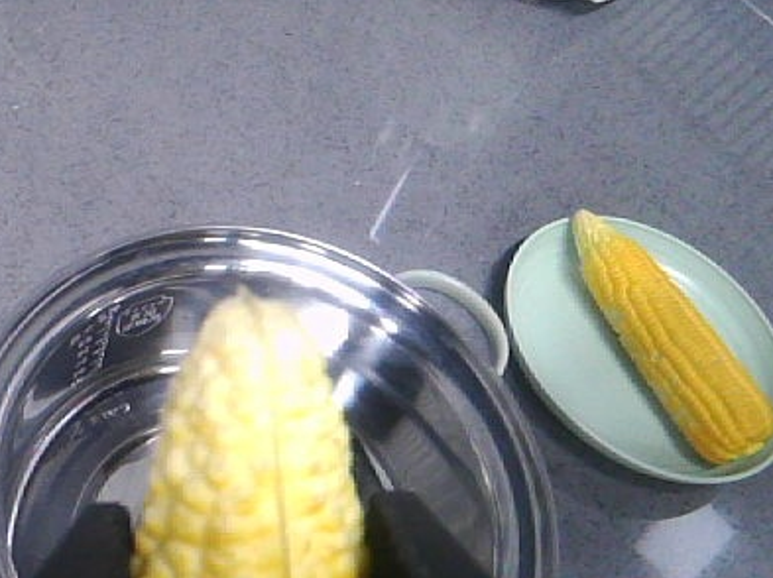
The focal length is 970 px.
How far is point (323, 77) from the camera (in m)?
0.715
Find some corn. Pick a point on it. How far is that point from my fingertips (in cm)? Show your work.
Where the fingertips would meet: pixel (250, 558), depth ~ 12.0 cm
Corn: pixel (699, 380), depth ~ 57.0 cm
Forward = object depth - fingertip depth = 57.0 - 12.0 = 45.0 cm
Right of the fingertips ~ 26.2 cm
Down from the fingertips ~ 0.8 cm
Straight-line distance = sqrt(forward**2 + right**2 + down**2) = sqrt(45.0**2 + 26.2**2 + 0.8**2) = 52.1 cm
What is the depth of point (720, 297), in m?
0.650
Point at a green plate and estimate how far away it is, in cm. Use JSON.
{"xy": [577, 364], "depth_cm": 59.4}
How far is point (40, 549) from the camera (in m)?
0.398
